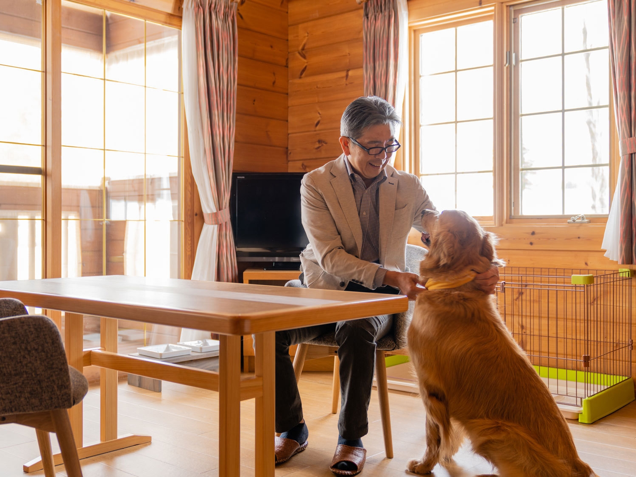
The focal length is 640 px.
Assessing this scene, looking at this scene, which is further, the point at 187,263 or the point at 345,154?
the point at 187,263

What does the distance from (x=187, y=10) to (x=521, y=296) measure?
104 inches

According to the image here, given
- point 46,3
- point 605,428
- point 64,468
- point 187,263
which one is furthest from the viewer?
point 187,263

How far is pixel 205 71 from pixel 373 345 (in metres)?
2.43

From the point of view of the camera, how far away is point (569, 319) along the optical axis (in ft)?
11.7

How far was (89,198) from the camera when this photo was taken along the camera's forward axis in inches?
143

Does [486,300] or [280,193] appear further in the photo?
[280,193]

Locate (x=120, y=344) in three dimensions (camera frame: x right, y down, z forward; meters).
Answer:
(-1.19, 0.63, 3.79)

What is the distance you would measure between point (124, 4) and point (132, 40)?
0.68 feet

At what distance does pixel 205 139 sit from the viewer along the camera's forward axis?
4014 millimetres

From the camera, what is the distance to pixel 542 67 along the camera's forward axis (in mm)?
3759

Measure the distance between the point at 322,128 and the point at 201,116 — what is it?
36.8 inches

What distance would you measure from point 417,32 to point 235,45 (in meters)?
1.20

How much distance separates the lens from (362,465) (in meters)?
2.24

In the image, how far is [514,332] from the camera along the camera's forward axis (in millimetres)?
3732

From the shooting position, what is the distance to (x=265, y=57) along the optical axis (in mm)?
4575

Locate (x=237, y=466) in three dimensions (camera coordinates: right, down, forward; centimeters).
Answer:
(-20, 56, 155)

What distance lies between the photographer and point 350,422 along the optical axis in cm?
224

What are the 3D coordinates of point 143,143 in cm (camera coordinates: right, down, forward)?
(-109, -59, 394)

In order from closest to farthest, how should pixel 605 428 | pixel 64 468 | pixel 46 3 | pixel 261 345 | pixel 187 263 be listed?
pixel 261 345, pixel 64 468, pixel 605 428, pixel 46 3, pixel 187 263

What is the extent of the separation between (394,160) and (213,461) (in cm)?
238

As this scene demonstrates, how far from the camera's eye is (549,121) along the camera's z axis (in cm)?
375
